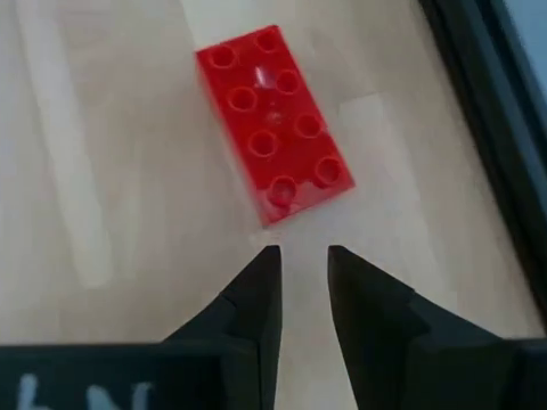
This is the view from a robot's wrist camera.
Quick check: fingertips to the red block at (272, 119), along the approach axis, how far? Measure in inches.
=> 1.2
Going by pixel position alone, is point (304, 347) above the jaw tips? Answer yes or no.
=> No
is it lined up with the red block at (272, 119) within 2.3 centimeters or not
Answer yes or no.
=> No
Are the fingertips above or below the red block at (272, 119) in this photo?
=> Below
